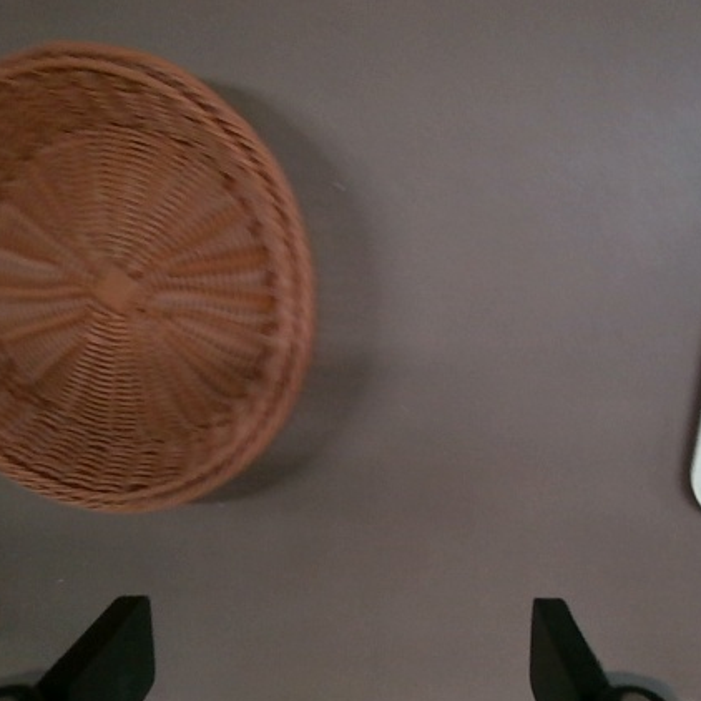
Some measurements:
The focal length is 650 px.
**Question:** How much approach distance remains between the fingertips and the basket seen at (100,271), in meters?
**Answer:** 0.301

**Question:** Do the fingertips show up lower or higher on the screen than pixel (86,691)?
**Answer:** higher

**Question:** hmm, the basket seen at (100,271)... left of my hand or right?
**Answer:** left

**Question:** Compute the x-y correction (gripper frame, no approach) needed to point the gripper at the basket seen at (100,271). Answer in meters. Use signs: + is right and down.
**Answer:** -0.190, -0.093

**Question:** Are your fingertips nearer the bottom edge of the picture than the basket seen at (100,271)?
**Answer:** yes

